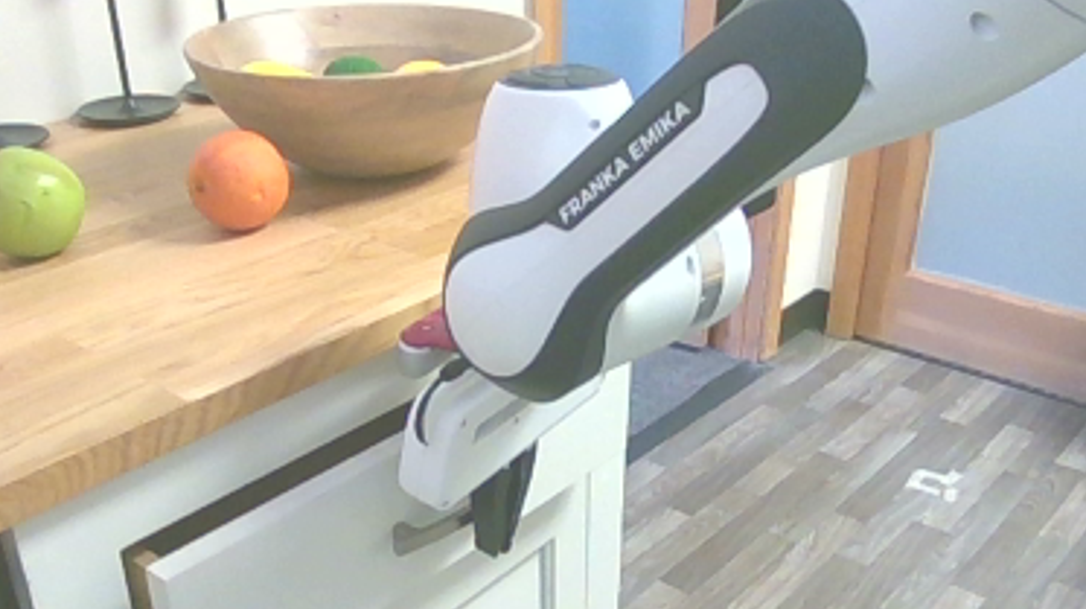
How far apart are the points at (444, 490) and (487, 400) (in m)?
0.061
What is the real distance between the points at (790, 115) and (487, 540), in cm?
44.8
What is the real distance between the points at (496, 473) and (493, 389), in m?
0.087
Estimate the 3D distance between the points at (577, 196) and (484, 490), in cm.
31.9
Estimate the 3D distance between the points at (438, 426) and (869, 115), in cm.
31.9
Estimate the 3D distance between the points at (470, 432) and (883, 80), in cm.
33.7
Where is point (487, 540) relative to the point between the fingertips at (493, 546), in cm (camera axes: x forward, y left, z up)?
-1.3, 0.4, 0.6
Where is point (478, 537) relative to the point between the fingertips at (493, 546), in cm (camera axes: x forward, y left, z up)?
-0.8, 1.0, 0.7
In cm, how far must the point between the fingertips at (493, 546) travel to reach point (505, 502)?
5.5
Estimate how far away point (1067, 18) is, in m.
0.414
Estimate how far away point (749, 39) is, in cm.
44.1
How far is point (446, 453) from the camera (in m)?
0.677
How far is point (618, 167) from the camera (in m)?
0.489
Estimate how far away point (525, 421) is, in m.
0.746
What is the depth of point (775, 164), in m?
0.450
